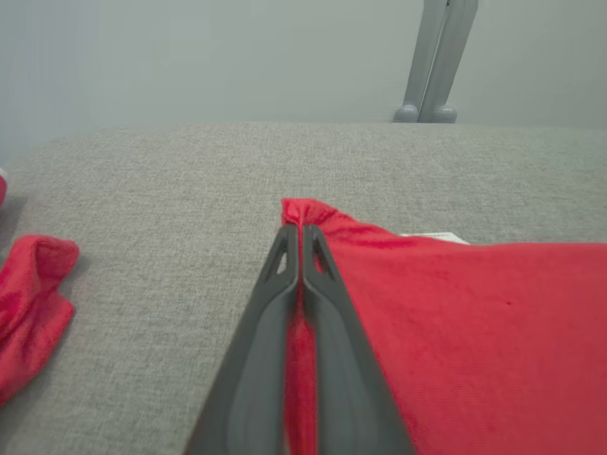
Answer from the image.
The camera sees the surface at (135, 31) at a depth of 0.45 m.
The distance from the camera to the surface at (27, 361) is 0.10 m.
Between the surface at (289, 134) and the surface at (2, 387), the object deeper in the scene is the surface at (289, 134).
